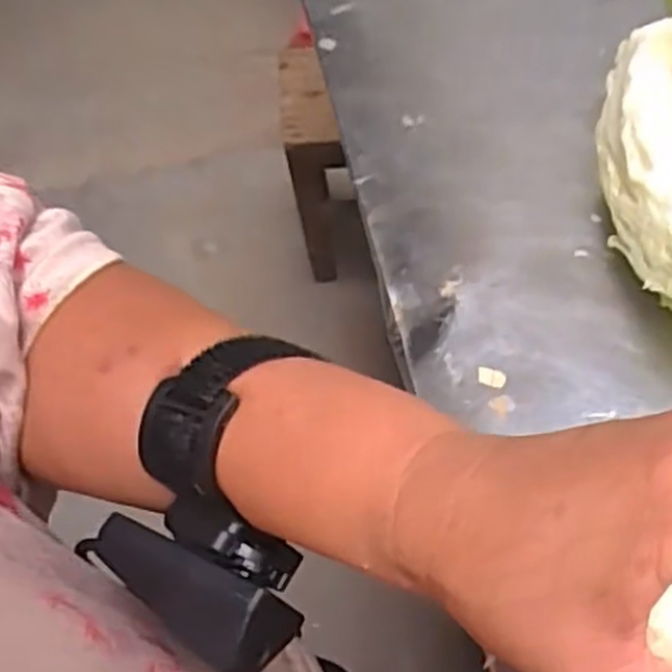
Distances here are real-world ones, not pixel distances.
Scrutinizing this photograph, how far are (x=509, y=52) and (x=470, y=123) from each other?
0.186 ft

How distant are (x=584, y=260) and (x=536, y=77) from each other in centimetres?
11.0

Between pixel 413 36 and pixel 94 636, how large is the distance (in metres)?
0.313

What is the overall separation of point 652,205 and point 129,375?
0.196m

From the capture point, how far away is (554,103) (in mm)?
399

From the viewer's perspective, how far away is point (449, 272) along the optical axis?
0.341 meters

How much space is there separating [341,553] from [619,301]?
162mm

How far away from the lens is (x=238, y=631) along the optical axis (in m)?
0.252

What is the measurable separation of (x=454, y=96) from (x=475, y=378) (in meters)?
0.152

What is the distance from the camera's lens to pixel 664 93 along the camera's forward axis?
0.330 metres

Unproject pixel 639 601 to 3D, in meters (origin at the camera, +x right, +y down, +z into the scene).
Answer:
(0.069, 0.060, 0.172)

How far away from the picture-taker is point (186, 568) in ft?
0.876

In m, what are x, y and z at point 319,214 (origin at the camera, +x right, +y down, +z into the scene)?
(-0.013, -0.167, 1.337)

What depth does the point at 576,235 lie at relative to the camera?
13.61 inches

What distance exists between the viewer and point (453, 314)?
1.087ft

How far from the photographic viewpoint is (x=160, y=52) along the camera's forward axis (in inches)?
73.49

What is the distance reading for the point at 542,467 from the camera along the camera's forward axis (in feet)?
0.658

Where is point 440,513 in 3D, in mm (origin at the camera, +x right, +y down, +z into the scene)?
(27, 46, 208)
